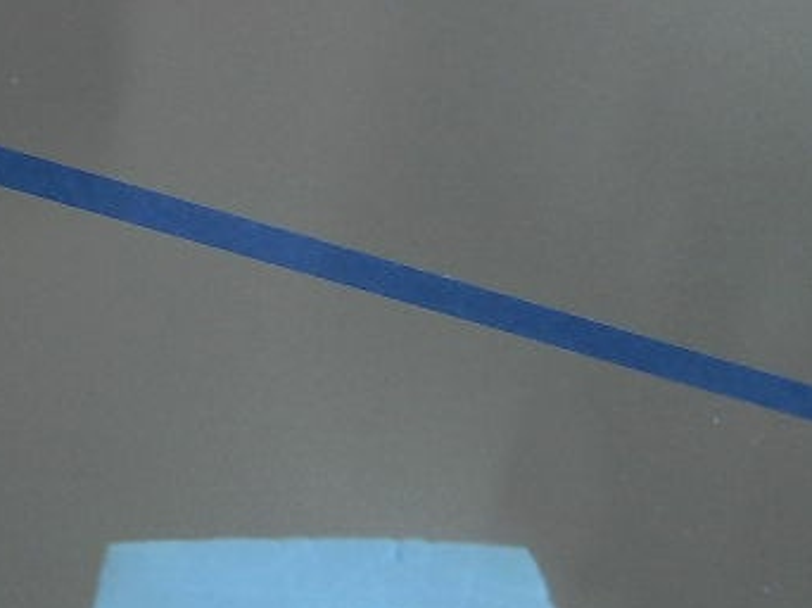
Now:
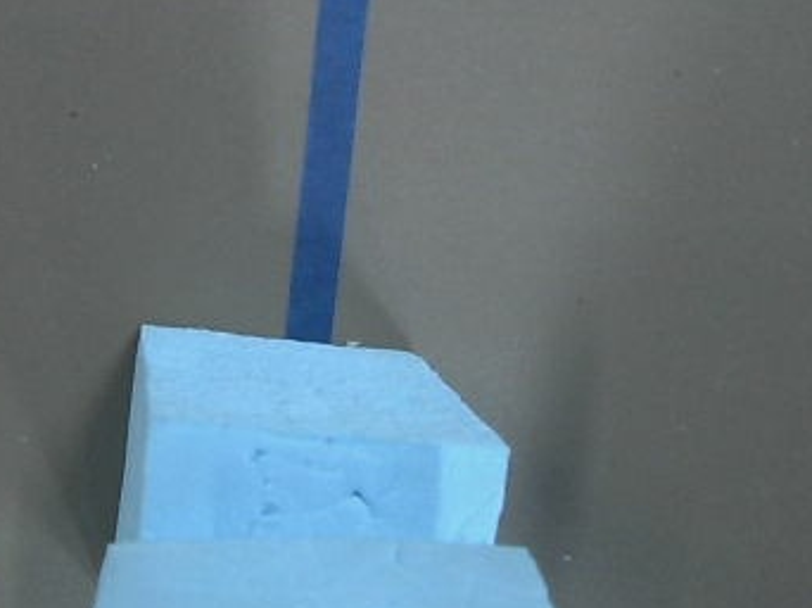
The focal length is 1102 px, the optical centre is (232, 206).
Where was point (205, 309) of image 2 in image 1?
out of view
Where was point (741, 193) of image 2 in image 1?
out of view
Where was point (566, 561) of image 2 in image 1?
out of view
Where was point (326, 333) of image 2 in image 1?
out of view
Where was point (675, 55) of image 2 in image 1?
out of view
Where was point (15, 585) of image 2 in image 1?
out of view
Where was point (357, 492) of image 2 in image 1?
out of view
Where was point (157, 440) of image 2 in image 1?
out of view
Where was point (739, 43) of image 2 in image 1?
out of view
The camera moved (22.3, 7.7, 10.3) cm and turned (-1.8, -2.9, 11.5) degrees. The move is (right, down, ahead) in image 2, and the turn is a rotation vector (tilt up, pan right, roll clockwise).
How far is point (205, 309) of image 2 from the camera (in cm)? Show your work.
Match in image 1: out of view, so can't triangulate
Estimated depth: about 22.8 cm
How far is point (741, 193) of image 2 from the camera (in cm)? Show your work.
Match in image 1: out of view, so can't triangulate
Estimated depth: about 23.5 cm
